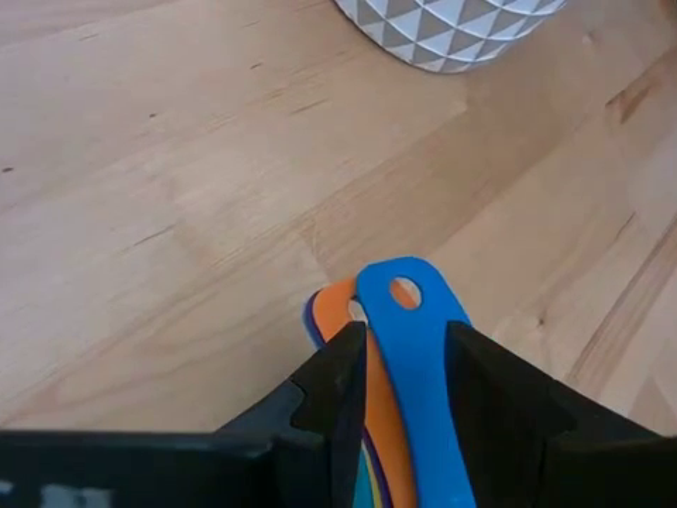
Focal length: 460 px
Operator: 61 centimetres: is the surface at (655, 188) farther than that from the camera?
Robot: no
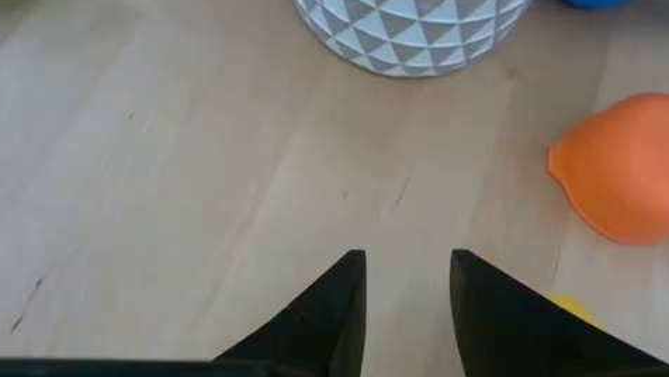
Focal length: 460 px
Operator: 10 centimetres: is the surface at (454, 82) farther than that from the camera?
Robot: yes
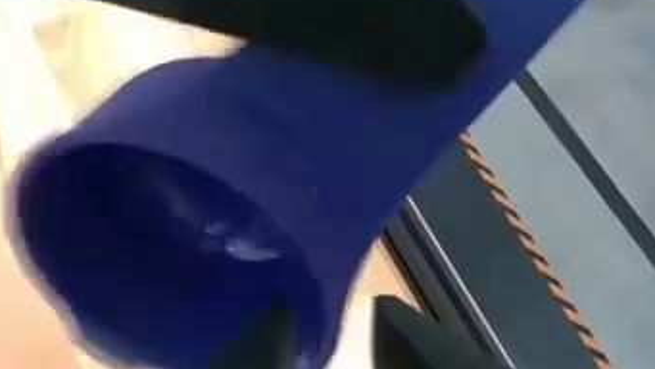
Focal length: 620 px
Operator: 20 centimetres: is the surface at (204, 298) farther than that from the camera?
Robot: no
